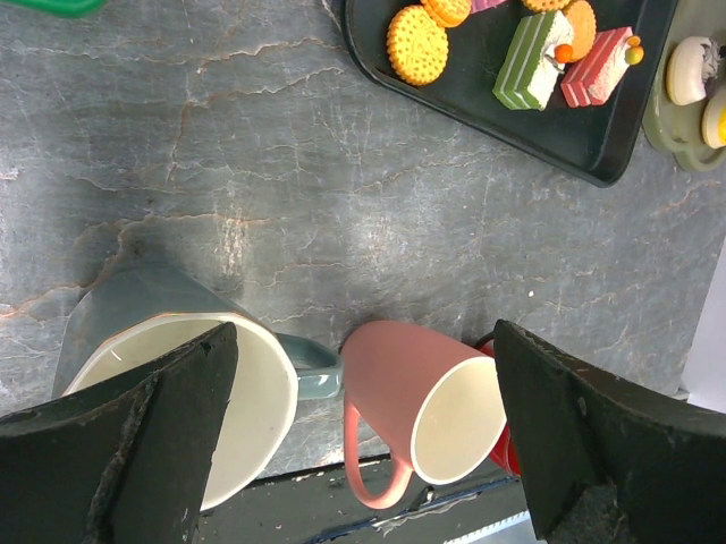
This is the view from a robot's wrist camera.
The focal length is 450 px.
- What's the z-distance of the pink mug at pixel [408, 375] from the camera?
- 0.260 m
- How far is the pink mug at pixel [408, 375] located from the whitish mug at pixel [244, 397]?
- 0.104 m
- Checking: how far is the surface at [673, 430] from my camera right now?
- 0.060 m
